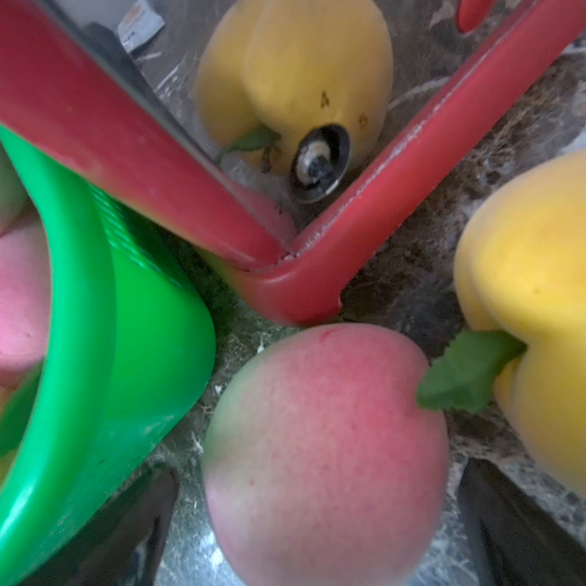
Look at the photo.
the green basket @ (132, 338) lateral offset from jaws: left 6.3 centimetres
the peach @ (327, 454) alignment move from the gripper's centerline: right 0.1 centimetres, then up 1.8 centimetres
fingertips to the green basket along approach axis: 2.8 centimetres
